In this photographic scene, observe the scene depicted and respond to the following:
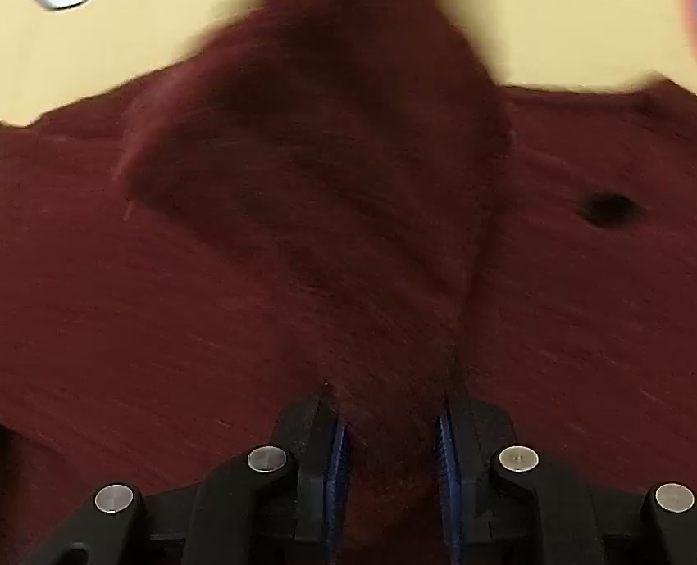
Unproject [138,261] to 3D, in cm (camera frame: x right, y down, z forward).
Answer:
(-7.7, -0.6, 17.5)

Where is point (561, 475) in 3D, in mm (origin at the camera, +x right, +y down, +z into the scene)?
(33, 31, 71)

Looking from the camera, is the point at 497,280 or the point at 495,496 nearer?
the point at 495,496

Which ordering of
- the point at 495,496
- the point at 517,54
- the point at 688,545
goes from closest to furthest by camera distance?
the point at 688,545 < the point at 495,496 < the point at 517,54

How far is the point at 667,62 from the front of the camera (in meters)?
0.173

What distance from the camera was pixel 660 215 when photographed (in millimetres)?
152

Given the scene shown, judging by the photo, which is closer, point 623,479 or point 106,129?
point 623,479

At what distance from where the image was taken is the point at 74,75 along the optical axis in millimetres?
276

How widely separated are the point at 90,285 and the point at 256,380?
0.094 m

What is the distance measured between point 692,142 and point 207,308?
0.185 m

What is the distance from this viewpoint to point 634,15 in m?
0.183

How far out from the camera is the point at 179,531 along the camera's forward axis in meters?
0.070

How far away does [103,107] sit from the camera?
225 millimetres

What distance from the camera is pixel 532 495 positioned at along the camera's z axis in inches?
2.71

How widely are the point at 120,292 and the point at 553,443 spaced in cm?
15.9

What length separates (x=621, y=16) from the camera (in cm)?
18.5

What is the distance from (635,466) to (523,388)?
0.153ft

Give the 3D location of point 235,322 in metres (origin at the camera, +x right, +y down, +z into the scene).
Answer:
(-0.035, 0.013, 0.155)

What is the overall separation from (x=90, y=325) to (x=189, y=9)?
19.2 centimetres

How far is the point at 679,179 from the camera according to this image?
0.154m

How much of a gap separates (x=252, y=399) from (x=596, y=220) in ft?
0.415

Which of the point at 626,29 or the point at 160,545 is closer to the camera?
the point at 160,545

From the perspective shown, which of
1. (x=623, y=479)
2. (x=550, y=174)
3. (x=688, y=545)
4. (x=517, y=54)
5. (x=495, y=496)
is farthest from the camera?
(x=517, y=54)
